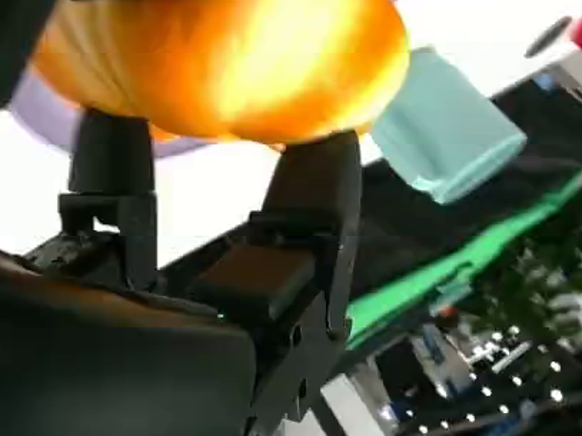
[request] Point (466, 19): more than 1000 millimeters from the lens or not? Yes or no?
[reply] No.
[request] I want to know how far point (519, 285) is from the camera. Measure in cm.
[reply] About 385.7 centimeters.
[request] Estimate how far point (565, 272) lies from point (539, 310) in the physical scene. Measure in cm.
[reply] About 30.6 centimeters.
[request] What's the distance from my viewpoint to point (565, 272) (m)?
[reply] About 3.662 meters.
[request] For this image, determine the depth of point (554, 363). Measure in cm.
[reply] About 434.1 centimeters.
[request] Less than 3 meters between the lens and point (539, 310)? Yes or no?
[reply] No.
